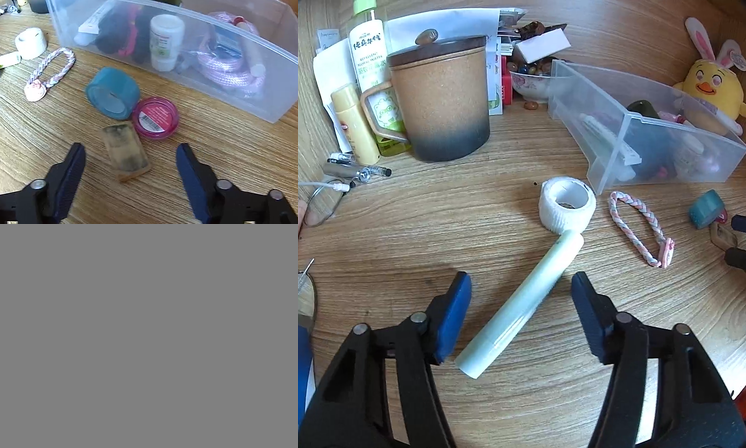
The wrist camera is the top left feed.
Along the camera's viewing axis, the teal tape roll at (112, 93) is thirteen centimetres out.
Width-wise, the teal tape roll at (112, 93) comes in at four centimetres.
The distance between the lens and the pink round tin at (156, 118) is fourteen centimetres.
The small amber block at (127, 157) has a depth from the camera of twelve centimetres.
To fit around the pink round tin at (156, 118), the fingers should spread three centimetres.
